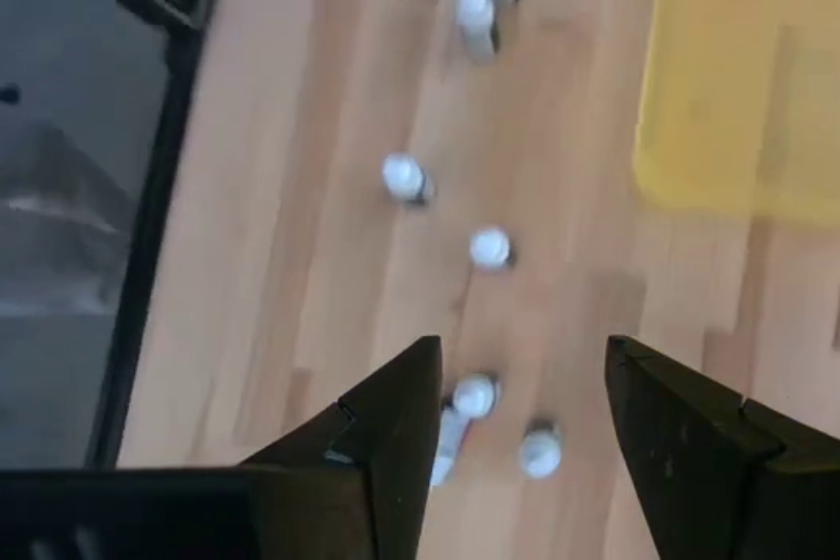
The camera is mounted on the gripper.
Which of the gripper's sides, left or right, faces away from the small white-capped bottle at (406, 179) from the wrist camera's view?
right
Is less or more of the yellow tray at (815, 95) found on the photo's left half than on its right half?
less
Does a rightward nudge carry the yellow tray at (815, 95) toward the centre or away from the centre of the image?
away from the centre
